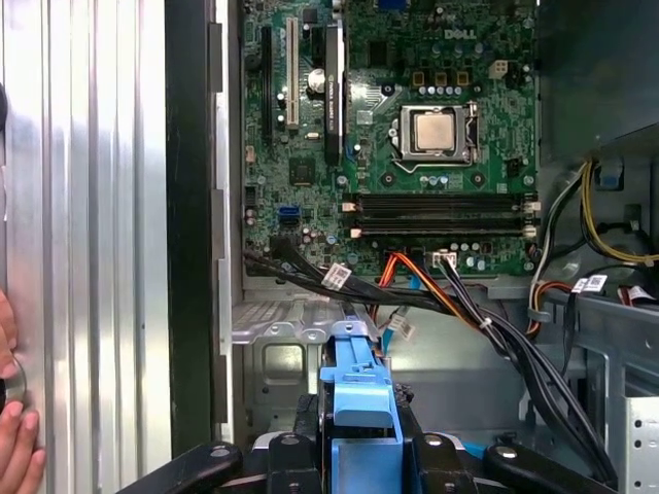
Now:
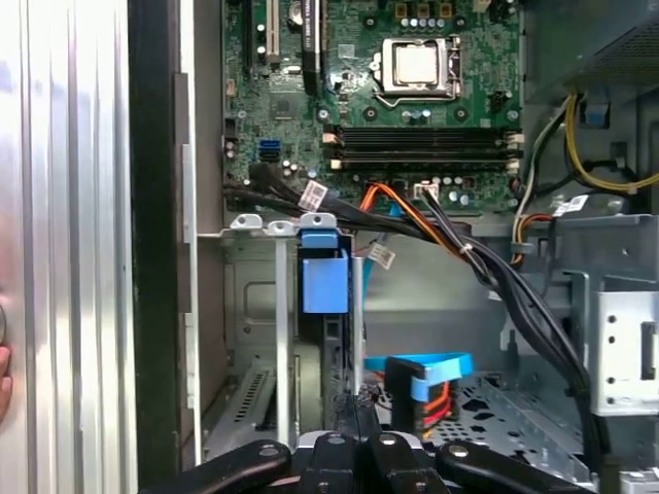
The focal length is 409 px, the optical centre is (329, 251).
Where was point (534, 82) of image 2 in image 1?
[550, 147]
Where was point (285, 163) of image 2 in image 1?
[305, 230]
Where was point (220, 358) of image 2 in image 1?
[242, 422]
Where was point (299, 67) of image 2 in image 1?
[318, 134]
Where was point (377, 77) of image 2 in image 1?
[395, 143]
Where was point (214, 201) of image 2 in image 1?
[235, 271]
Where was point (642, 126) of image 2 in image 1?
[655, 187]
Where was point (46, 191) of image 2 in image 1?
[67, 253]
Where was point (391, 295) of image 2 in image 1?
[408, 355]
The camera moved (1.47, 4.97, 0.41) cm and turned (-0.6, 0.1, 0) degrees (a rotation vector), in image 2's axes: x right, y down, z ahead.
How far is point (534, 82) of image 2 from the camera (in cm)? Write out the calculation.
Same point in image 1: (550, 147)
Lens distortion: small
With the camera's turn undone = (550, 147) rotated by (0.6, -0.1, 0) degrees = (550, 143)
Shift in y = 143 - 82 = 61 px
Pixels from centre = 143 - 251 = -108 px
Depth = (focal length * move down - pixels from centre * move ahead) / shift = (409 * 4.97 - (-108) * 0.41) / 61 = (2032.73 - (-44.28)) / 61 = 2077.01 / 61 = 34.0 cm
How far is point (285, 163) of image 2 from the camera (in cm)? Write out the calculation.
Same point in image 1: (305, 230)
Lens distortion: small
With the camera's turn undone = (305, 230) rotated by (0.6, -0.1, 0) degrees = (304, 226)
Shift in y = 226 - 163 = 63 px
Pixels from centre = 226 - 251 = -25 px
Depth = (focal length * move down - pixels from centre * move ahead) / shift = (409 * 4.97 - (-25) * 0.41) / 63 = (2032.73 - (-10.25)) / 63 = 2042.98 / 63 = 32.4 cm
